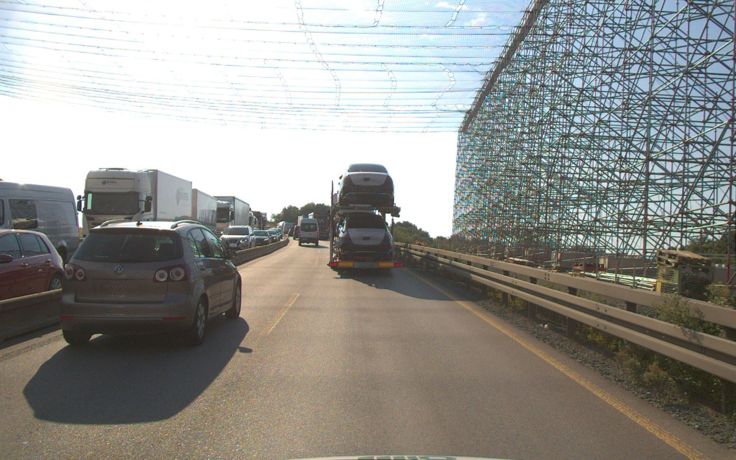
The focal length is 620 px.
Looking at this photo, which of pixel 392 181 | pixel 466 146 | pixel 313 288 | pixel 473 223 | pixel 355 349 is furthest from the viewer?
pixel 466 146

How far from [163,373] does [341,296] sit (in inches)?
314

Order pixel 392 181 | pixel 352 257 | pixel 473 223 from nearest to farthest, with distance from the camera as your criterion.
pixel 352 257 < pixel 392 181 < pixel 473 223

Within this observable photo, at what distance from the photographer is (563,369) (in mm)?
6943

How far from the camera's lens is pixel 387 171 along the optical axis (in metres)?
21.0

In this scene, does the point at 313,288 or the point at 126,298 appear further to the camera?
the point at 313,288

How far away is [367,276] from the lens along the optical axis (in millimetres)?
20779

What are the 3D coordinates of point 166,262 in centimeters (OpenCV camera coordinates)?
(-236, 39, 705)

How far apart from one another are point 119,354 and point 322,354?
7.98 feet

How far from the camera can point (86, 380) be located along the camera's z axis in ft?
20.4

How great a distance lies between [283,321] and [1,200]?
32.0 ft

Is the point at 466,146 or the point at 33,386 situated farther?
the point at 466,146

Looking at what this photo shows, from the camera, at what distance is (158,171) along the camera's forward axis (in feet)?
91.5

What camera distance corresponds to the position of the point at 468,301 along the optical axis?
13768 mm

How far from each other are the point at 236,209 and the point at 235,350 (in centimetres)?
4491

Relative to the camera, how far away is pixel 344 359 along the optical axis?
7321mm

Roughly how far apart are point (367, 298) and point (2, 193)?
9.95 m

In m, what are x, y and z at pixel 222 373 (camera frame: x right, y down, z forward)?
(-1.57, 1.46, 6.44)

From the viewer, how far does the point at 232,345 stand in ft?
26.8

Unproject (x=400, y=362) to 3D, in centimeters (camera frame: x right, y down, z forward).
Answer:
(31, 152, 725)

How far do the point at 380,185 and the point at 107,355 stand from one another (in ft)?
45.3

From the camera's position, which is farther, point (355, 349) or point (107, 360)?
point (355, 349)

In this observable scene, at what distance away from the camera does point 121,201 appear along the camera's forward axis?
27426 millimetres
